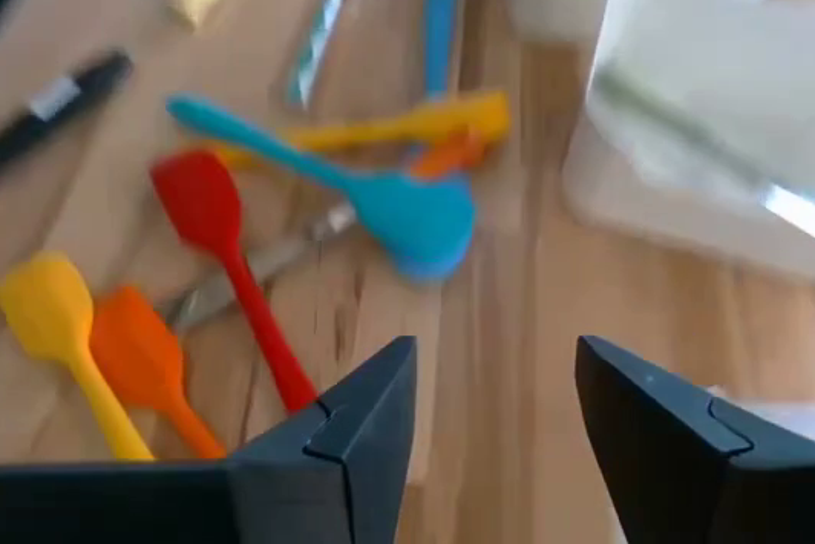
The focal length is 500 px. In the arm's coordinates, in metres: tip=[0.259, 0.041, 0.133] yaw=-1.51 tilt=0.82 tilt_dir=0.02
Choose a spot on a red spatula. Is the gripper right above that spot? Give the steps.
Red spatula: pixel (193, 181)
Where the gripper would land: (465, 442)
Error right in the picture ≈ -0.151 m
Error up in the picture ≈ 0.131 m
Picture right, in the arm's axes = (cos(yaw), sin(yaw)) = (cos(-1.51), sin(-1.51)) = (0.061, -0.998)
Picture up, in the arm's axes = (-sin(yaw), cos(yaw)) = (0.998, 0.061)
Move = error right · picture right + error up · picture up = -0.151 · (0.061, -0.998) + 0.131 · (0.998, 0.061) = (0.122, 0.159) m
Target = tip + move = (0.259, 0.041) + (0.122, 0.159) = (0.381, 0.200) m
Distance to move = √(0.122² + 0.159²) = 0.200 m
Lined up (within 0.02 m)? 0.200 ≥ 0.02, so no
